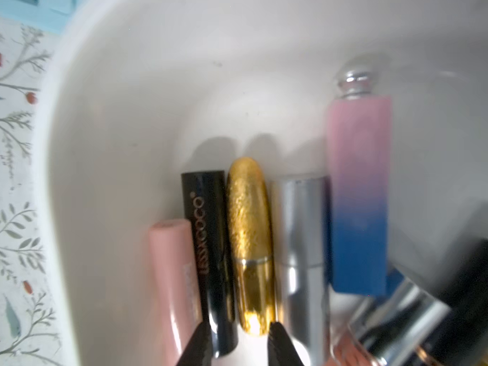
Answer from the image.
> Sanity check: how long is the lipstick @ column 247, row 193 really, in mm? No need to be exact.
72 mm
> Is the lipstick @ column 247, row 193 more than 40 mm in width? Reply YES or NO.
NO
